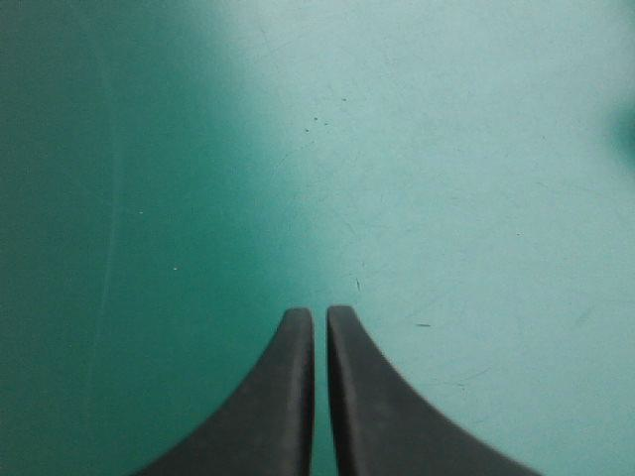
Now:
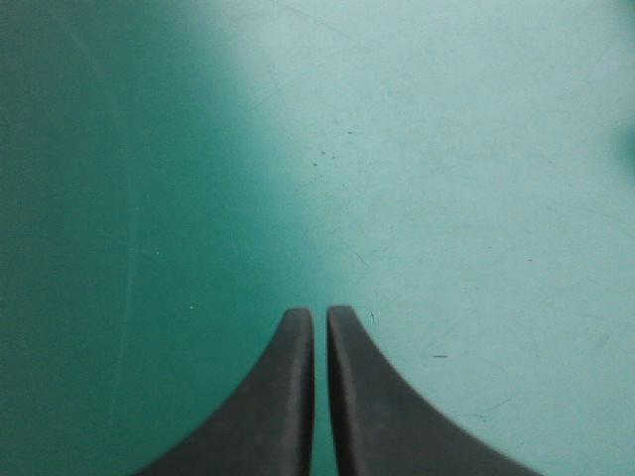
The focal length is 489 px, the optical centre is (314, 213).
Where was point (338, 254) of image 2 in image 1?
[327, 221]
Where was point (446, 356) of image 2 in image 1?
[430, 325]
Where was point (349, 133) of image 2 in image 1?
[343, 99]
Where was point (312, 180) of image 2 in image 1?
[303, 146]
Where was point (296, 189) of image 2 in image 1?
[286, 155]
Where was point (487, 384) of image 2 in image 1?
[469, 353]
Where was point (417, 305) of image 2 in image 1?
[403, 275]
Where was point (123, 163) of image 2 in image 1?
[109, 120]
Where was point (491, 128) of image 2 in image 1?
[487, 100]
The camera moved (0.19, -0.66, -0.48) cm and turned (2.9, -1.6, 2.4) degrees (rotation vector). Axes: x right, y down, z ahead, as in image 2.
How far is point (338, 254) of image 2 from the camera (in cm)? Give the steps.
Match in image 1: (327, 221)
Lens distortion: small
Without the rotation = (327, 221) rotated by (-2.9, 1.6, -2.4) degrees = (342, 245)
Disparity in y = 245 − 254 = -9 px, too small to triangulate
Estimated depth ≈ 37.2 cm
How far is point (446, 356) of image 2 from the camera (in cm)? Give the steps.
Match in image 1: (430, 325)
Lens distortion: small
Without the rotation = (430, 325) rotated by (-2.9, 1.6, -2.4) degrees = (451, 347)
Disparity in y = 347 − 356 = -9 px, too small to triangulate
Estimated depth ≈ 32.4 cm
